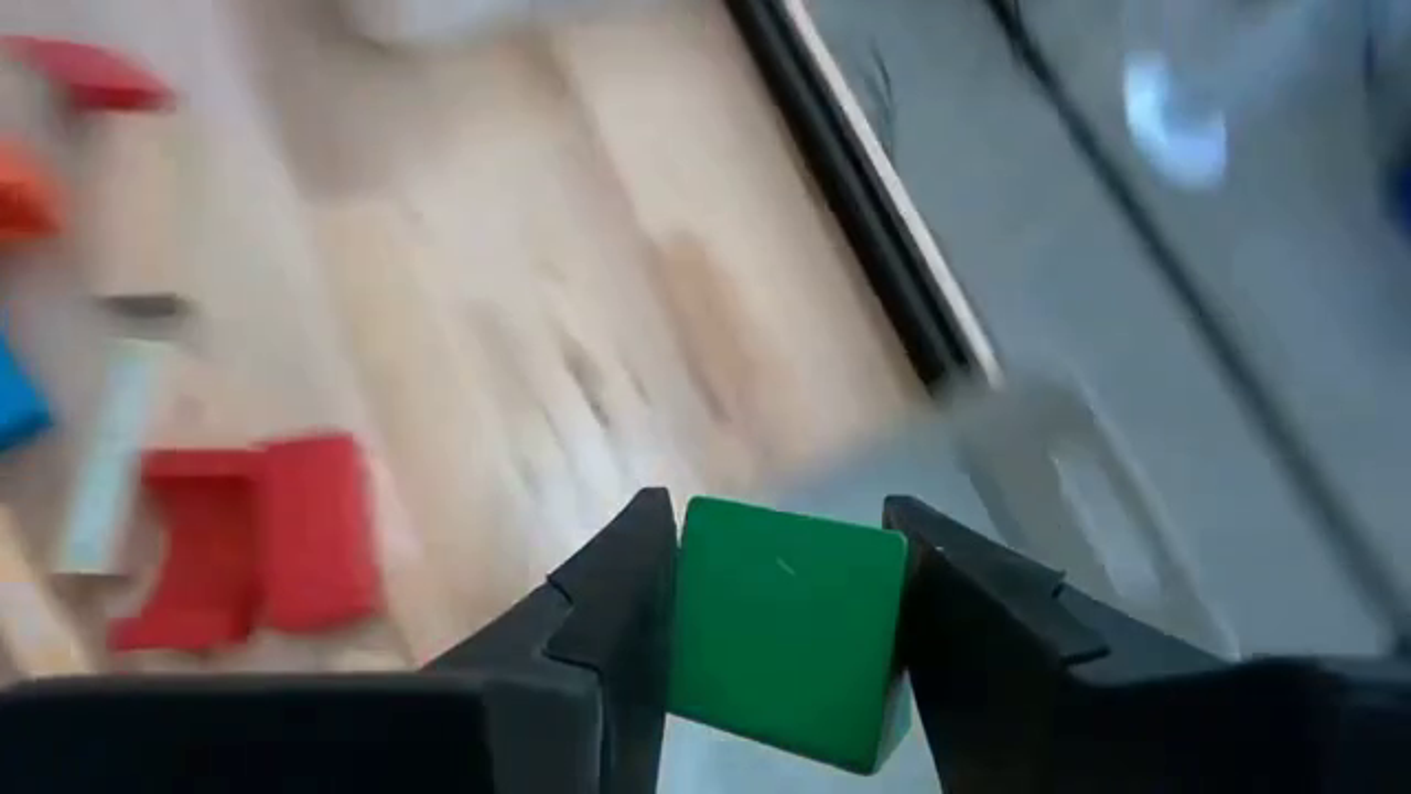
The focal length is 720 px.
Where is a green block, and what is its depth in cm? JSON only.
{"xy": [785, 576], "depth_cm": 8.9}
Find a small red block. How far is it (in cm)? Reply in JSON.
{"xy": [104, 80], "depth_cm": 27.4}
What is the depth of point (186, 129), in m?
0.287
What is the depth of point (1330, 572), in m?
1.505
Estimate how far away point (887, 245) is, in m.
0.347
